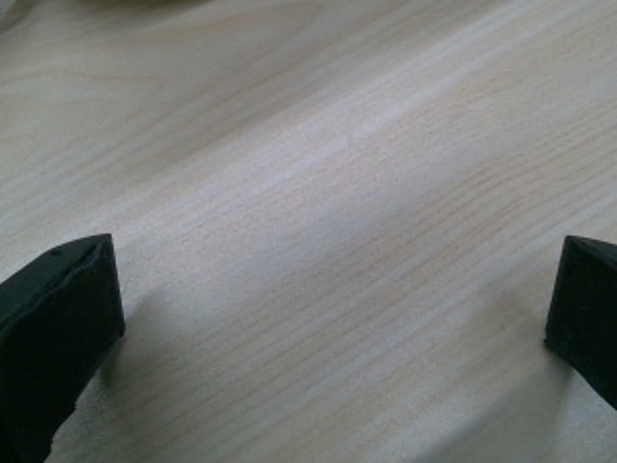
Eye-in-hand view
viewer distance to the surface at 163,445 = 87 mm.
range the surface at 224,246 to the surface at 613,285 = 77 mm.
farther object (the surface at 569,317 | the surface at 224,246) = The surface at 224,246.
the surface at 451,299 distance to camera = 101 mm.
